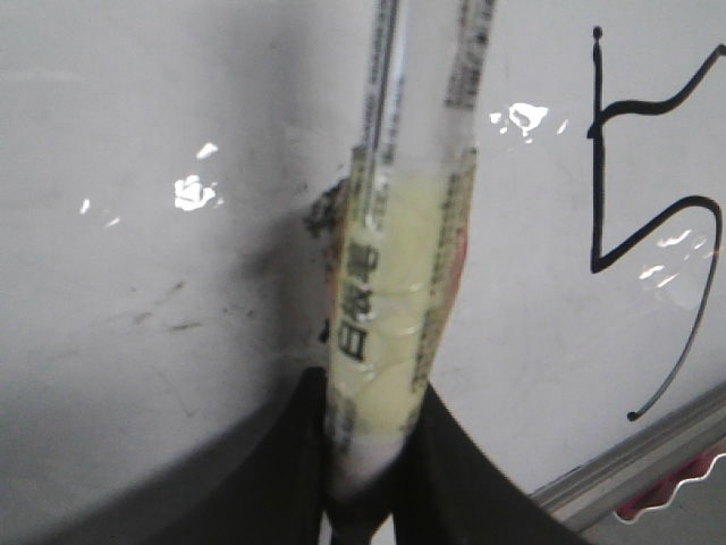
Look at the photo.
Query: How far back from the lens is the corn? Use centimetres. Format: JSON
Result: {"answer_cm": null}
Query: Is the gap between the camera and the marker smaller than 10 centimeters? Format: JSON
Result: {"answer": true}
